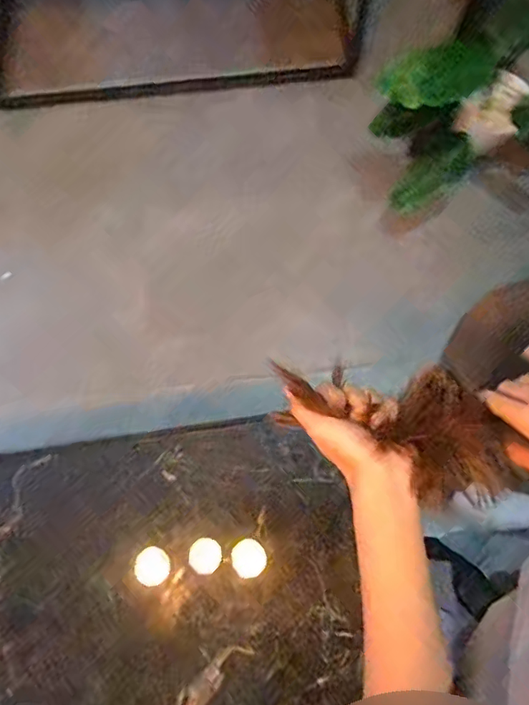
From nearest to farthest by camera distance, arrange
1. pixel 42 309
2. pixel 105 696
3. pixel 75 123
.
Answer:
pixel 105 696
pixel 42 309
pixel 75 123

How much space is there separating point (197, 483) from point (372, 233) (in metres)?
1.12

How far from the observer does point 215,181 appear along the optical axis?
1714mm

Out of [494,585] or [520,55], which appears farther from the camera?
[520,55]

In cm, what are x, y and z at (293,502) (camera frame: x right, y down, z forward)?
(5.2, 26.3, 94.0)

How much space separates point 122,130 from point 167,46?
319 millimetres

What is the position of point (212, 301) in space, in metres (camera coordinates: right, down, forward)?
(-0.179, -0.181, 1.793)

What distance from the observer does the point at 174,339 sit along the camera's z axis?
5.768 feet

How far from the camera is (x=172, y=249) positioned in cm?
172.8

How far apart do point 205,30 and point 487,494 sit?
1.64 meters

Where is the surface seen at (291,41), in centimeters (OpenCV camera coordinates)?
(8.4, -97.0, 154.5)

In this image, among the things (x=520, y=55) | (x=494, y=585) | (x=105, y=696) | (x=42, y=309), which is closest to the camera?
(x=494, y=585)

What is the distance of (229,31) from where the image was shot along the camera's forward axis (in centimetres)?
156.6

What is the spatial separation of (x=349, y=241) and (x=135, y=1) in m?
1.01

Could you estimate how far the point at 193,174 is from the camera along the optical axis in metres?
1.70

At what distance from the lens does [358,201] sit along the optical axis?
66.23 inches

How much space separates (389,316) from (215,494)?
1.08 metres

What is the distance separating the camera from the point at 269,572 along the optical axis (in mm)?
948

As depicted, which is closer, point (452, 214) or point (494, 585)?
point (494, 585)

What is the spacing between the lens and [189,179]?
1.70 metres

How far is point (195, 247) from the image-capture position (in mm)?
1755

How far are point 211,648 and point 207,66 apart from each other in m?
1.64

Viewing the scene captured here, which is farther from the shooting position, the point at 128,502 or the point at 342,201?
the point at 342,201
